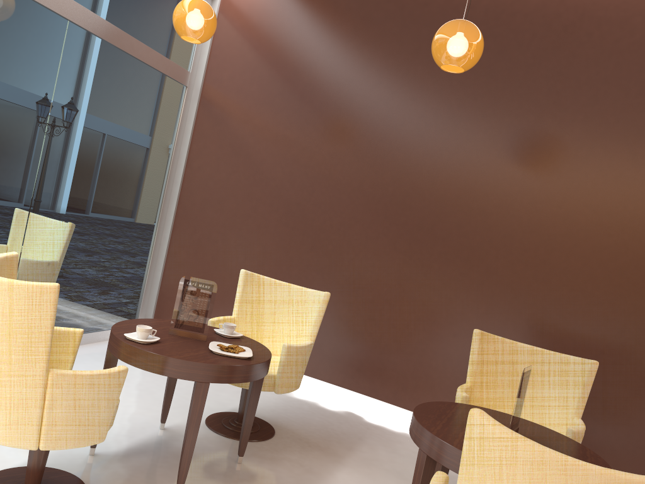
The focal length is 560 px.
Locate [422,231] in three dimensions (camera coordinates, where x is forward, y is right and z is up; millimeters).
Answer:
(4717, 843, 88)

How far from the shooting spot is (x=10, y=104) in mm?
3707

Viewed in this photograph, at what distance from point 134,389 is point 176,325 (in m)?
1.27

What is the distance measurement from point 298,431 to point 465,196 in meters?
2.27

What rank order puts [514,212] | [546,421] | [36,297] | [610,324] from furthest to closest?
[514,212], [610,324], [546,421], [36,297]

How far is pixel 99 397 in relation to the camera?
2270 mm

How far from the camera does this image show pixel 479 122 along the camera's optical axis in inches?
180

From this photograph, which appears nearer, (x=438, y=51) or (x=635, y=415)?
(x=438, y=51)

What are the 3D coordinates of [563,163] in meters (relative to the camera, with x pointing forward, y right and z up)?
(4.25, 1.84, 0.60)

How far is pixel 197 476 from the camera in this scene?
2.97 m

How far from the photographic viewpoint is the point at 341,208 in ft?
16.5

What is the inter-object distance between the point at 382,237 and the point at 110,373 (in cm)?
298

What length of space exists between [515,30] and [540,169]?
1.17 meters

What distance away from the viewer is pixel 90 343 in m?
4.93

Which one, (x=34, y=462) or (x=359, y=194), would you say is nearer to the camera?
(x=34, y=462)

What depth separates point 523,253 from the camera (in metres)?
4.34

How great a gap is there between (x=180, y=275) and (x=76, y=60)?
87.4 inches

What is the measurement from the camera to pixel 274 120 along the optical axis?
529cm

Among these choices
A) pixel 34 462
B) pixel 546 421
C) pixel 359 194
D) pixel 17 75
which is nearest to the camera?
pixel 34 462

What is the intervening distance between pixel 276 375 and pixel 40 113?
97.5 inches

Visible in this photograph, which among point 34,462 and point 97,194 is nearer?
point 34,462

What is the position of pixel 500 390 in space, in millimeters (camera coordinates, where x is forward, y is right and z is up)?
(3554, 1132, -944)

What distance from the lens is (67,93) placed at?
4127 millimetres
